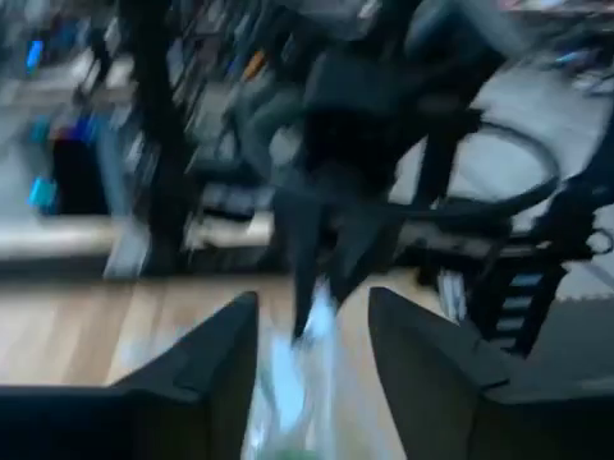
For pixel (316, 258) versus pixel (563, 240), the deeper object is pixel (563, 240).
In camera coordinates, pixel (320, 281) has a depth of 212 millimeters.
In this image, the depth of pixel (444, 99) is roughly 239 millimeters.
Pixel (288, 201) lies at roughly 225 millimeters from the camera.
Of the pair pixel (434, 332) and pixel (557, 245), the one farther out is pixel (557, 245).
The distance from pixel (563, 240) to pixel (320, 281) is 571 millimeters.
